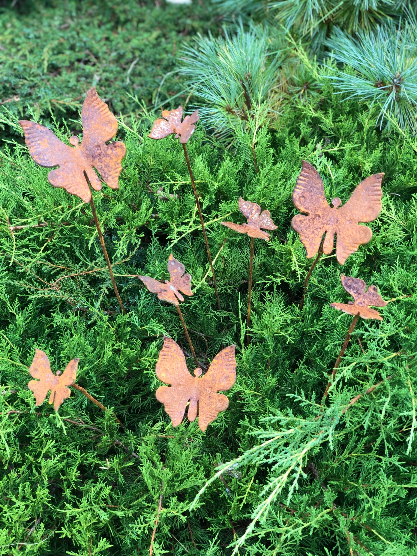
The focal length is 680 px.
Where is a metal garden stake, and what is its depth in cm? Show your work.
Location: (82, 158)
Opposite edges: (87, 93), (124, 313)
Span in pixels = sqrt((124 - 87)**2 + (313 - 93)**2) = 223 px
True span ~ 27.2 cm
Distance = focal length * true span / span in pixels = 680 * 27.2 / 223 = 82.9 cm
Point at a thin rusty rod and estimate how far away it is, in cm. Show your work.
Location: (202, 221)
Opposite edges: (183, 143), (220, 309)
Span in pixels = sqrt((220 - 183)**2 + (309 - 143)**2) = 170 px
True span ~ 23.4 cm
Distance = focal length * true span / span in pixels = 680 * 23.4 / 170 = 93.6 cm
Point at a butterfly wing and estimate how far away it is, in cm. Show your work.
Location: (99, 140)
Opposite edges: (91, 89), (109, 187)
Span in pixels = sqrt((109 - 91)**2 + (187 - 89)**2) = 100 px
True span ~ 12.2 cm
Distance = focal length * true span / span in pixels = 680 * 12.2 / 100 = 83.0 cm
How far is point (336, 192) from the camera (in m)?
1.12
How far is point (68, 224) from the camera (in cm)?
111.0
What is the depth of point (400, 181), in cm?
115.4
